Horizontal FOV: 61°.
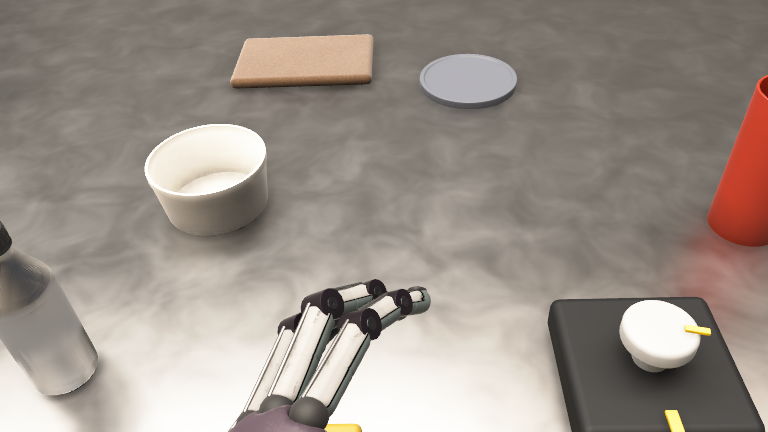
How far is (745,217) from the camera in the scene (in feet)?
1.854

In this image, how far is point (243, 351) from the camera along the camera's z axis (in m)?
0.520

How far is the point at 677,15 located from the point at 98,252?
82.0cm

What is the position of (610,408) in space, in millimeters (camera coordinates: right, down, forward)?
(150, 127, 432)

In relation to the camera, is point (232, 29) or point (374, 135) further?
point (232, 29)

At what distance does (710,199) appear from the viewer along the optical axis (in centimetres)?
63.1

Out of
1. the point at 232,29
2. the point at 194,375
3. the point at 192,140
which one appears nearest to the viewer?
the point at 194,375

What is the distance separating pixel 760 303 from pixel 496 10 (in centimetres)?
59.1

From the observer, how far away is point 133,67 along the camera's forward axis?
0.884 m

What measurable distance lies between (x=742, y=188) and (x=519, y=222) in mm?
190

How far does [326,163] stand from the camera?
702 millimetres

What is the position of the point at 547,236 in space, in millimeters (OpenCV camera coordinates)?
(151, 19, 603)

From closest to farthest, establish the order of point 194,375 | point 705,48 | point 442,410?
point 442,410 → point 194,375 → point 705,48

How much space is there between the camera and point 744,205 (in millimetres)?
559

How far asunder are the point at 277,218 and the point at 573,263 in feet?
0.923

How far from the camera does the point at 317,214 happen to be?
640 mm

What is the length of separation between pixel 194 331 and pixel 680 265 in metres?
0.419

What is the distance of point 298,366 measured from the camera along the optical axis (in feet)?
1.003

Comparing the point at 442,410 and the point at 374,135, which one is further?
the point at 374,135

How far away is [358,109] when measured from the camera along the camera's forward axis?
2.558 feet

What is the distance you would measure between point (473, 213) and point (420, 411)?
223mm

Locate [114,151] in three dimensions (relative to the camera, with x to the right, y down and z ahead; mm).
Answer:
(-304, -73, 737)

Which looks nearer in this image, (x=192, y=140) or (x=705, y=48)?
(x=192, y=140)
